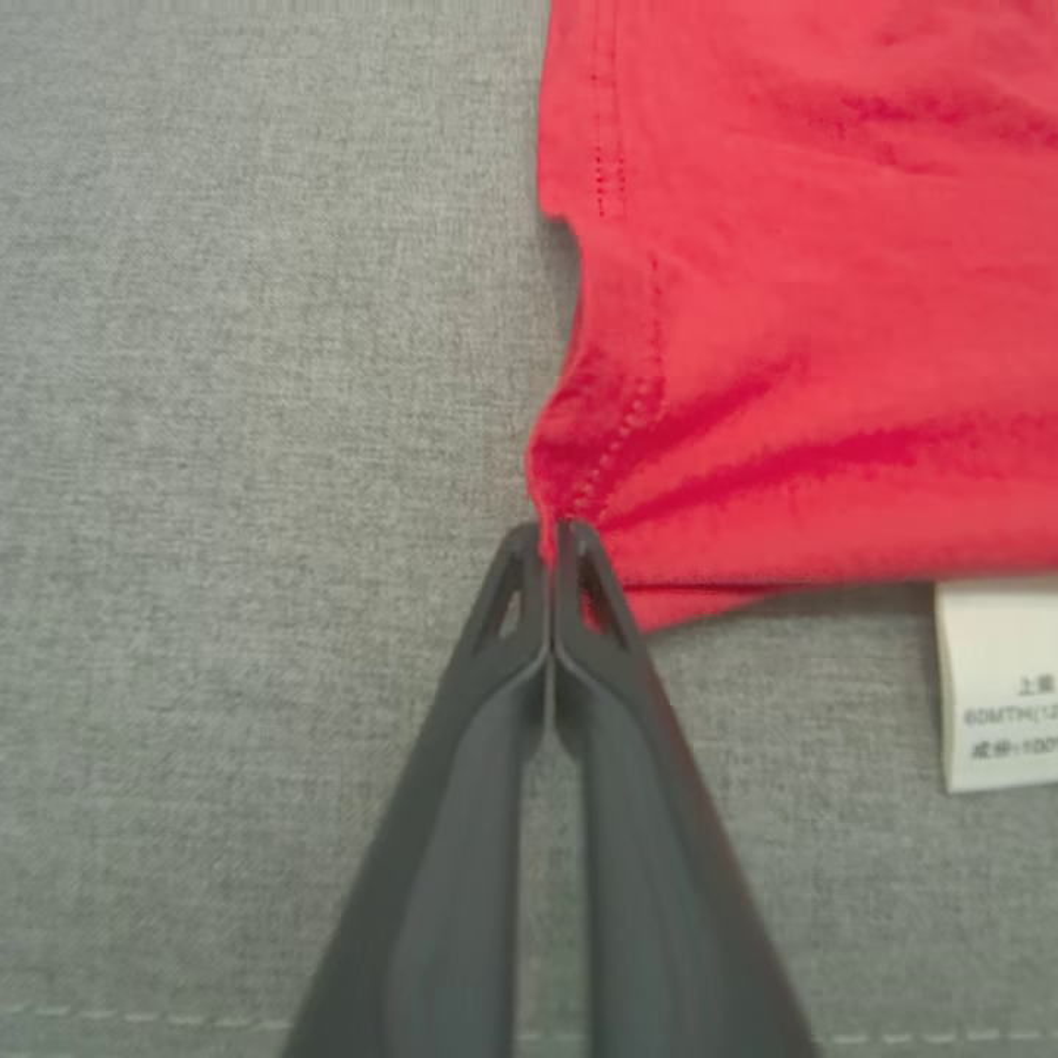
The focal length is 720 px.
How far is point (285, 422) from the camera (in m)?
0.120
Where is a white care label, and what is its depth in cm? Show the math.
Pixel: (1030, 678)
Edge pixels: (1024, 576), (1036, 785)
Span in pixels = √((1036 - 1024)² + (785 - 576)²) = 209 px
True span ≈ 3.1 cm
Depth = focal length × true span / span in pixels = 720 × 3.1 / 209 = 10.7 cm
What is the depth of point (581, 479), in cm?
11.3
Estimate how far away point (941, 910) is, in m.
0.097
